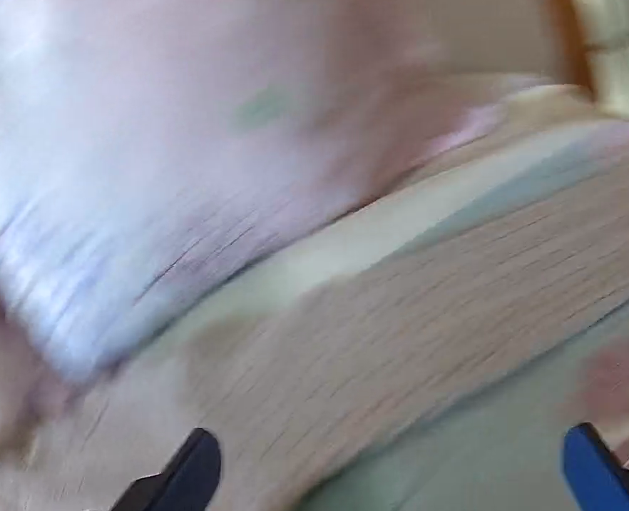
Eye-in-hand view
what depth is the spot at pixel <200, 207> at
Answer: 35cm or so.
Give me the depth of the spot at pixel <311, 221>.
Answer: It's roughly 36cm from the lens.
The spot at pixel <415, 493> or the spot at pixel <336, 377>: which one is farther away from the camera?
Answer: The spot at pixel <336, 377>, it's more distant.
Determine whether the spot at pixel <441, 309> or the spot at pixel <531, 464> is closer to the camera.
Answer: The spot at pixel <531, 464> is in front.
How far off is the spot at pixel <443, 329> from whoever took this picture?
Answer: Depth: 23cm.
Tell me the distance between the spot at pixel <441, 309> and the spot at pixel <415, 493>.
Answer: It comes to 10cm.
